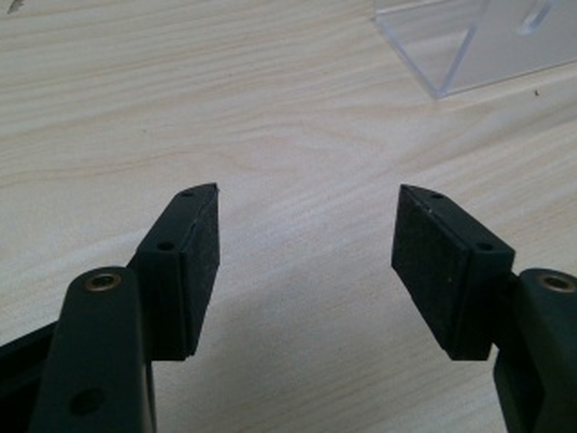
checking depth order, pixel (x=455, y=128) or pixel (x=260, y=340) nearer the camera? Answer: pixel (x=260, y=340)
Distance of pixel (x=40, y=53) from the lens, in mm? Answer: 181 millimeters
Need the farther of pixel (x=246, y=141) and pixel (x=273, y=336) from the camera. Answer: pixel (x=246, y=141)
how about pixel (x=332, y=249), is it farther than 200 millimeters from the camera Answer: no
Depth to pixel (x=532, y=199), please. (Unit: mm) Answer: 153 millimeters
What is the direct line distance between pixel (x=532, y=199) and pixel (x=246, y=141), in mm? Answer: 115 millimeters
